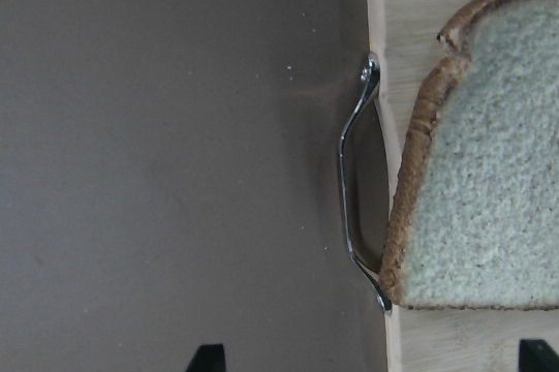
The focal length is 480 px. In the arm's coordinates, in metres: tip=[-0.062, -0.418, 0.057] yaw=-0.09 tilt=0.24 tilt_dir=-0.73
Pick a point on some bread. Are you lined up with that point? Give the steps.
Bread: at (531, 136)
Where the gripper would land: (330, 269)
Offset right in the image ≈ 0.076 m
Offset up in the image ≈ 0.063 m
Image right, in the arm's axes = (cos(yaw), sin(yaw)) = (cos(-0.09), sin(-0.09)) = (0.996, -0.090)
Image up, in the arm's axes = (-sin(yaw), cos(yaw)) = (0.090, 0.996)
Move = offset right × image right + offset up × image up = 0.076 × (0.996, -0.090) + 0.063 × (0.090, 0.996) = (0.081, 0.056) m
Goal = tip + move = (-0.062, -0.418) + (0.081, 0.056) = (0.019, -0.362) m
Distance to move = √(0.081² + 0.056²) = 0.098 m
Lined up (within 0.02 m)? 0.098 ≥ 0.02, so no
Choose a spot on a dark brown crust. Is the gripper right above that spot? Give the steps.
Dark brown crust: at (435, 91)
Where the gripper would land: (330, 269)
Offset right in the image ≈ 0.036 m
Offset up in the image ≈ 0.083 m
Image right, in the arm's axes = (cos(yaw), sin(yaw)) = (cos(-0.09), sin(-0.09)) = (0.996, -0.090)
Image up, in the arm's axes = (-sin(yaw), cos(yaw)) = (0.090, 0.996)
Move = offset right × image right + offset up × image up = 0.036 × (0.996, -0.090) + 0.083 × (0.090, 0.996) = (0.043, 0.079) m
Goal = tip + move = (-0.062, -0.418) + (0.043, 0.079) = (-0.019, -0.339) m
Distance to move = √(0.043² + 0.079²) = 0.090 m
Lined up (within 0.02 m)? 0.090 ≥ 0.02, so no
